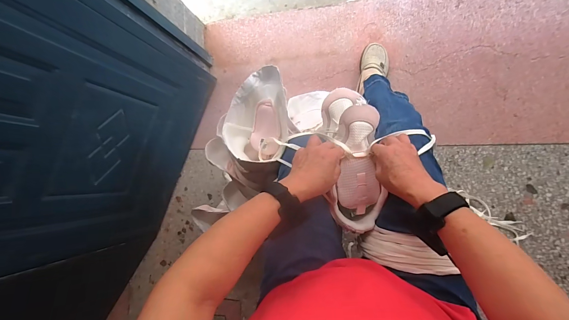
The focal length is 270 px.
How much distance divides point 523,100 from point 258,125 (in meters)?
0.801

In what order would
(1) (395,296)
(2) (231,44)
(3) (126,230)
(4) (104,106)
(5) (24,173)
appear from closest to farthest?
(1) (395,296), (5) (24,173), (4) (104,106), (3) (126,230), (2) (231,44)

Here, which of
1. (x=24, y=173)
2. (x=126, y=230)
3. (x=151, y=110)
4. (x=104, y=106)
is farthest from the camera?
(x=126, y=230)

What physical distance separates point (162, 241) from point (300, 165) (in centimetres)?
85.4

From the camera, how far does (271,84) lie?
1.965 ft

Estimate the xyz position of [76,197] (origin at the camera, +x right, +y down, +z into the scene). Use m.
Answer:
(-0.552, 0.100, 0.719)

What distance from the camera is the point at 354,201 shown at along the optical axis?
0.499 meters

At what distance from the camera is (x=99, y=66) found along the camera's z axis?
627 millimetres

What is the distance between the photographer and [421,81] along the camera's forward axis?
2.848 feet

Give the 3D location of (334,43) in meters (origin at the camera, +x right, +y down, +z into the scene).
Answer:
(0.174, -0.409, 0.956)

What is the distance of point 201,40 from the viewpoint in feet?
3.483

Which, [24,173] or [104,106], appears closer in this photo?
[24,173]

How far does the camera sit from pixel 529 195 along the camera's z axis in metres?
0.783

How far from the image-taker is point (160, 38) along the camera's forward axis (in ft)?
2.533

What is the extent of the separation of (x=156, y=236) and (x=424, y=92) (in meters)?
1.098

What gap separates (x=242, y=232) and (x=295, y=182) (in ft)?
0.336

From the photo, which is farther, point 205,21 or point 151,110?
point 205,21

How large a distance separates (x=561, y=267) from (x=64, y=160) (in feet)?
4.396

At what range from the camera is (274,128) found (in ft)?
1.940

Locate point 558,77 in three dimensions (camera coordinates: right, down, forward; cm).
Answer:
(81.5, -24.4, 80.6)

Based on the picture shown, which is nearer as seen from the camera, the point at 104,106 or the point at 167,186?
the point at 104,106

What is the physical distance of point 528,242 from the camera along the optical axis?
0.781 metres

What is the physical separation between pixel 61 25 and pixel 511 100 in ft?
3.813
